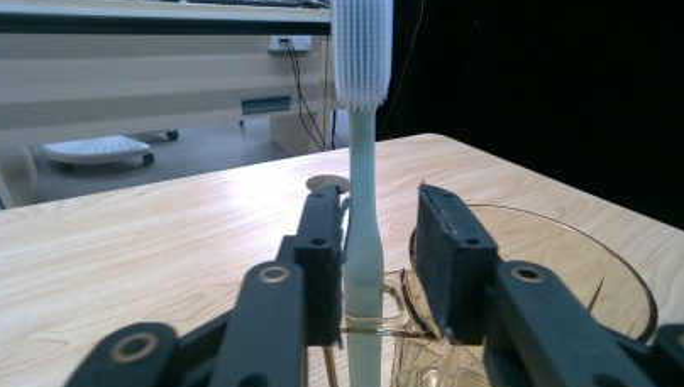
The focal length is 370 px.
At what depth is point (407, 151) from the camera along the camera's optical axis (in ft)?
1.65

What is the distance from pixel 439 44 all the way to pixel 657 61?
70.9cm

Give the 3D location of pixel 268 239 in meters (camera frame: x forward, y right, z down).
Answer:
(0.303, -0.061, 0.038)

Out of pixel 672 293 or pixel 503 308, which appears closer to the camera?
pixel 503 308

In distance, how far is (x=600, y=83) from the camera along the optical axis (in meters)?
1.03

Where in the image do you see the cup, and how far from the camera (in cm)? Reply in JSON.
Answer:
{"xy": [556, 249], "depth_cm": 14.4}

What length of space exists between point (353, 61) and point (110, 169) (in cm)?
201.3

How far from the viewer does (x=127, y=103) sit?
1281mm

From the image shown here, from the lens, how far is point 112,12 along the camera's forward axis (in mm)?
954

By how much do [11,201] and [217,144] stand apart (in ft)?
3.38

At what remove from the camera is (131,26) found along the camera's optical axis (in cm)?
93.9

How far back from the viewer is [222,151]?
2044mm

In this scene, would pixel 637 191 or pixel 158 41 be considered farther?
pixel 158 41

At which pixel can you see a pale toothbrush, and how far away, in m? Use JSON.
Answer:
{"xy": [363, 247], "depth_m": 0.105}

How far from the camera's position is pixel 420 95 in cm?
150.6

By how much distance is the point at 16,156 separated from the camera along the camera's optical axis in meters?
1.41

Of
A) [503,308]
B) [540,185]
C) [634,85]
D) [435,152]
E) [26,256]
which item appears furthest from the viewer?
[634,85]

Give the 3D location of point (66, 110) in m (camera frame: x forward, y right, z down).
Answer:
(1.196, -0.901, -0.272)

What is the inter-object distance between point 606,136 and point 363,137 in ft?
3.96
